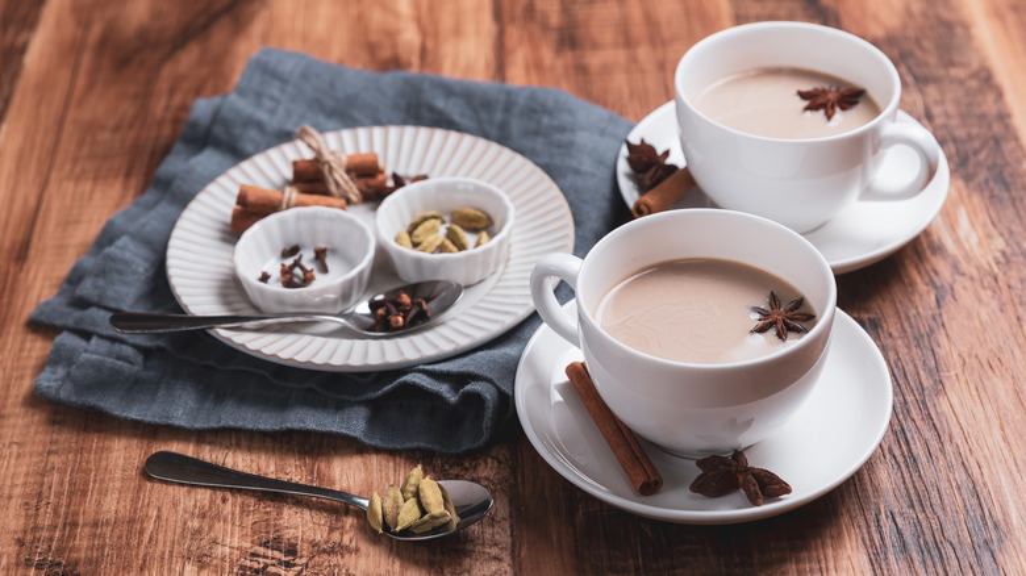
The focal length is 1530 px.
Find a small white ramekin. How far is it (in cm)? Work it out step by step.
Pixel: (307, 237)
Endpoints: (234, 264), (372, 254)
Span in the image = √((372 - 234)² + (264 - 254)²) = 138 px
True span ≈ 6.3 cm
Depth = focal length × true span / span in the image = 1530 × 6.3 / 138 = 69.8 cm
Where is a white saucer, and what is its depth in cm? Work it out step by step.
Pixel: (783, 454)
Endpoints: (528, 438), (885, 430)
Span in the image = √((885 - 528)² + (438 - 430)²) = 357 px
True span ≈ 13.7 cm
Depth = focal length × true span / span in the image = 1530 × 13.7 / 357 = 58.7 cm
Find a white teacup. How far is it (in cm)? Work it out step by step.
Pixel: (683, 385)
Endpoints: (533, 275), (817, 372)
Span in the image = √((817 - 533)² + (372 - 275)²) = 300 px
True span ≈ 11.1 cm
Depth = focal length × true span / span in the image = 1530 × 11.1 / 300 = 56.6 cm
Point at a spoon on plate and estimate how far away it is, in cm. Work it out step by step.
Pixel: (350, 317)
Endpoints: (113, 328), (458, 299)
Span in the image = √((458 - 113)² + (328 - 299)²) = 346 px
True span ≈ 15.0 cm
Depth = focal length × true span / span in the image = 1530 × 15.0 / 346 = 66.3 cm
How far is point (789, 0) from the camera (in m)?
0.871
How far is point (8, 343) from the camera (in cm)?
67.8
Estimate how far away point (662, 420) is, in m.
0.560
